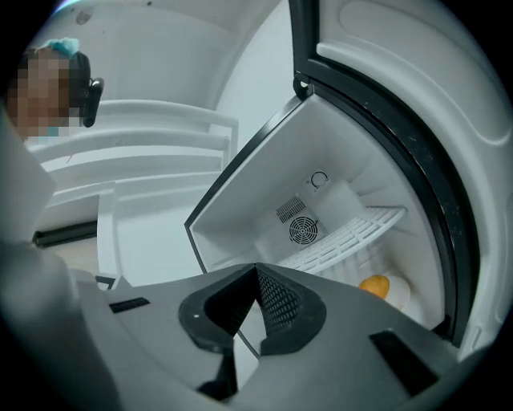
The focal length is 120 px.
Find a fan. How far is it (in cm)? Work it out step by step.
Location: (304, 232)
Endpoints: (288, 230), (317, 230)
Size in pixels = 317 - 288 = 29 px
True size ≈ 8.5 cm
Depth = focal length * true size / size in pixels = 120 * 8.5 / 29 = 35.2 cm
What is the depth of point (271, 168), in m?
0.240
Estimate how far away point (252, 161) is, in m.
0.194
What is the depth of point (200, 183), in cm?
101.9
